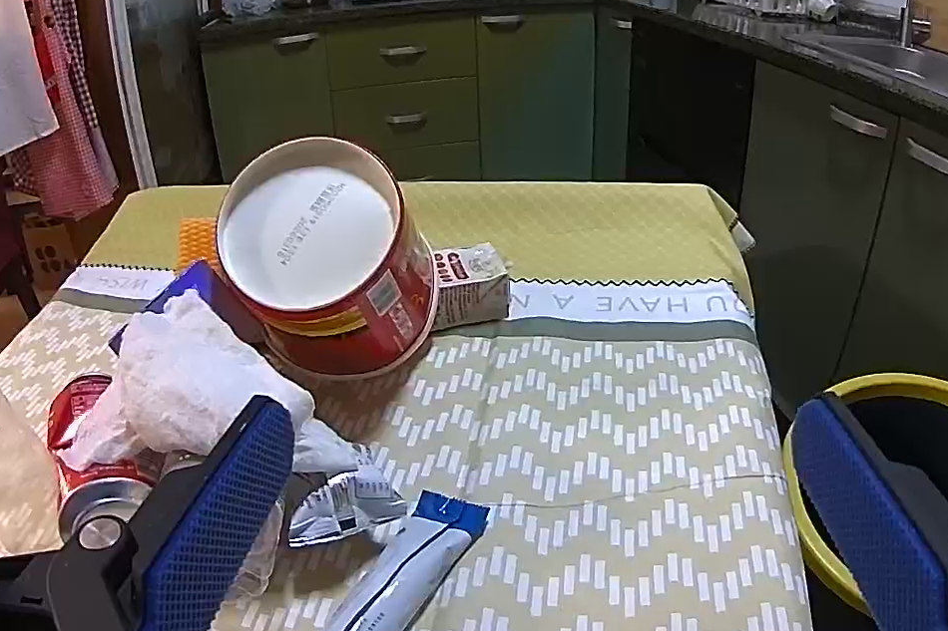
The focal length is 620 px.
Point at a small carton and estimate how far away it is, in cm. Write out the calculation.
Pixel: (471, 282)
Edges: (466, 249), (475, 324)
Span in the image = sqrt((475 - 466)^2 + (324 - 249)^2) = 76 px
Physical span: about 5.8 cm
Distance = focal length * physical span / span in the image = 620 * 5.8 / 76 = 47.3 cm
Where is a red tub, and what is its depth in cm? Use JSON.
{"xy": [326, 267], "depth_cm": 31.3}
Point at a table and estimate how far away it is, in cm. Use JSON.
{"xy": [591, 476], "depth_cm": 31.3}
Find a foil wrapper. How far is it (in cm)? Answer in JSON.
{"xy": [341, 506], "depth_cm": 24.9}
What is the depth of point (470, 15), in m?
1.827
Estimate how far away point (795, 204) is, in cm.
111.2
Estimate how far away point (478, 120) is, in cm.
198.7
